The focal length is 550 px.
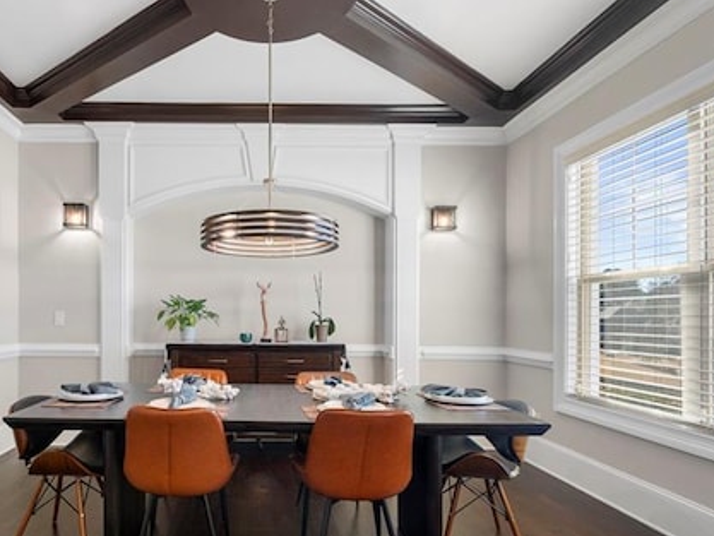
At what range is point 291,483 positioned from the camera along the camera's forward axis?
12.3 ft

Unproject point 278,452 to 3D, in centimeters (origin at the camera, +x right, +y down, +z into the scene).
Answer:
(-65, 150, 447)

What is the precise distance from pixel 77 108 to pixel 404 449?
3.92 meters

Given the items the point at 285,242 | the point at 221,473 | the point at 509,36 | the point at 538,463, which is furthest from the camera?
the point at 538,463

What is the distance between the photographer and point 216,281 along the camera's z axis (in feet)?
16.3

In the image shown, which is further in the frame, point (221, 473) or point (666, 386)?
point (666, 386)

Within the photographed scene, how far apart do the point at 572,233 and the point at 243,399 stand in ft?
8.89

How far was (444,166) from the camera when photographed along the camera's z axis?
5.13m

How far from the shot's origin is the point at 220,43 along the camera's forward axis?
3.61 m

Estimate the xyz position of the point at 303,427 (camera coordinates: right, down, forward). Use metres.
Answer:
(-0.23, 0.68, 2.36)

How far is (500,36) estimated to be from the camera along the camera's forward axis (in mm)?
3701

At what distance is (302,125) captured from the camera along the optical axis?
4.86 metres

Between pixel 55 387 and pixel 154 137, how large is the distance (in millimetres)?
2367

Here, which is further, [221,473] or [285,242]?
[285,242]

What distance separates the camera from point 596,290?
4026 millimetres

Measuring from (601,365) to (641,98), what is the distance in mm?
1716

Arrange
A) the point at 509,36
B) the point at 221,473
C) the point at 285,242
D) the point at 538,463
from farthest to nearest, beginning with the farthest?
the point at 538,463
the point at 509,36
the point at 285,242
the point at 221,473

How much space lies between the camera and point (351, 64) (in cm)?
400

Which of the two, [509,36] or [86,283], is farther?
[86,283]

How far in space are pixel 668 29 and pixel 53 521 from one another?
4310 mm

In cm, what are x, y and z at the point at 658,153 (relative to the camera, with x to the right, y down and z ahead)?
(172, -67, 343)

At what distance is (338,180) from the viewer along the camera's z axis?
496 centimetres

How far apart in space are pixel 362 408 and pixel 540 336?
2523 mm
